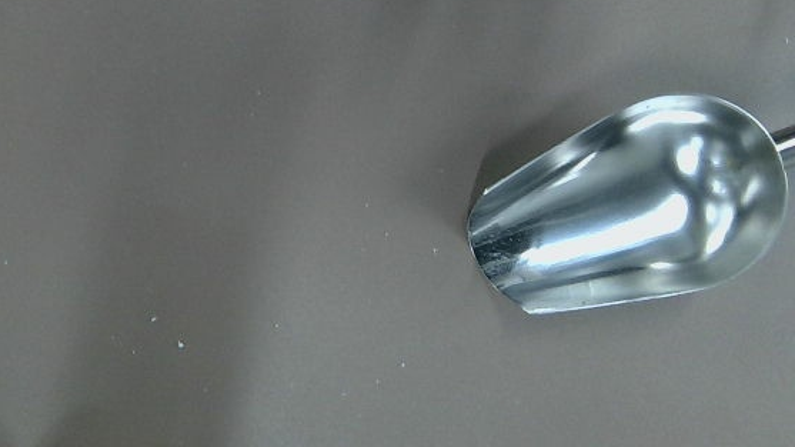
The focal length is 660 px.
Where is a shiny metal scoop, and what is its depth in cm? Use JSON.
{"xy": [660, 200], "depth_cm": 33.1}
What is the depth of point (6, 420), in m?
0.342
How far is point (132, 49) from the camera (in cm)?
34.3
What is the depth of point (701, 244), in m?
0.331
